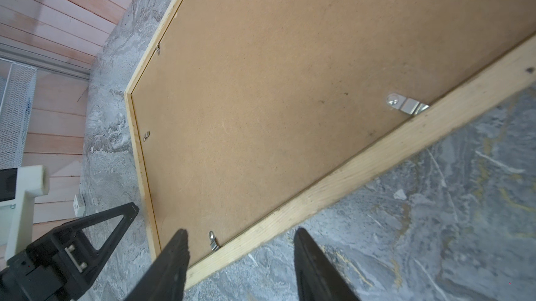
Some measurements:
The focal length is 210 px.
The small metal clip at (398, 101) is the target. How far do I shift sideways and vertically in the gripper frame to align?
Right: 96 mm and up: 43 mm
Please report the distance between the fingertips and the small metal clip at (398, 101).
About 117 mm
